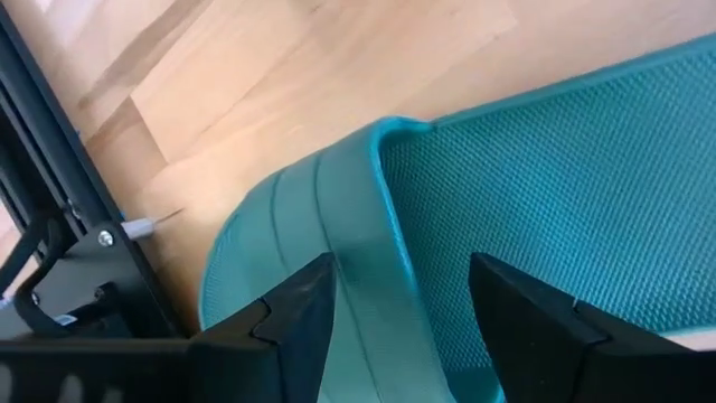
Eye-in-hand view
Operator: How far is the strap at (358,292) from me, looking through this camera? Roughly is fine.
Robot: roughly 4 inches
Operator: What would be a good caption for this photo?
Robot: Black gripper fingers reach toward a teal item like a slide sandal on a wooden surface.
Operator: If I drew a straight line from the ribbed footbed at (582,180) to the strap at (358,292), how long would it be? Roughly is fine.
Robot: roughly 3 inches
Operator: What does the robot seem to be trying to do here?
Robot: Pick up the teal sandal-like item
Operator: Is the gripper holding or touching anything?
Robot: Nothing clearly gripped; its open fingers are around the teal band's edge.
